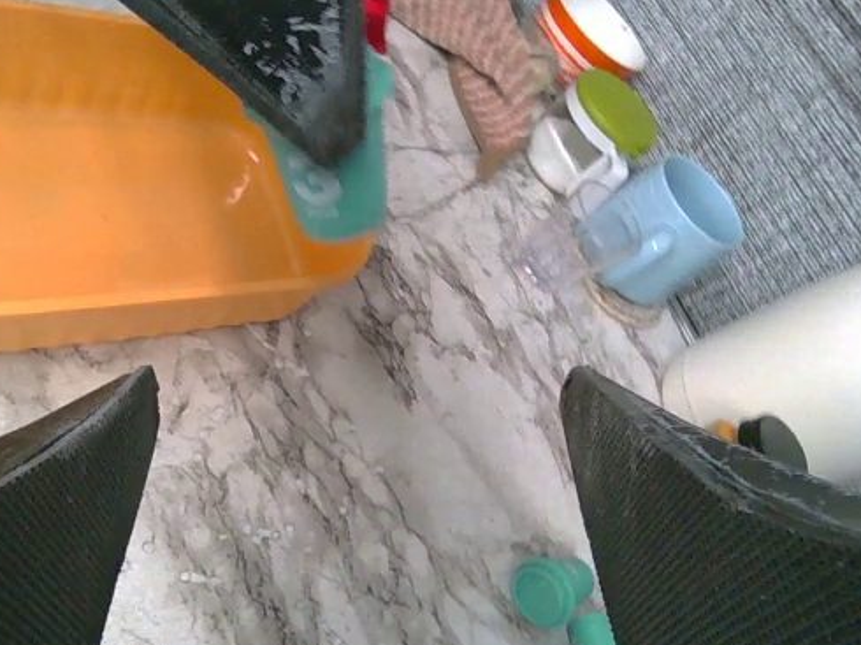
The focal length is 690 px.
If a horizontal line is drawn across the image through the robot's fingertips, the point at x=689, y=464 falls below it.
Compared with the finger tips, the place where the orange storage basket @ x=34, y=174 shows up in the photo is higher.
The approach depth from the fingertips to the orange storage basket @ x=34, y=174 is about 0.196 m.
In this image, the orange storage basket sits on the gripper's left.
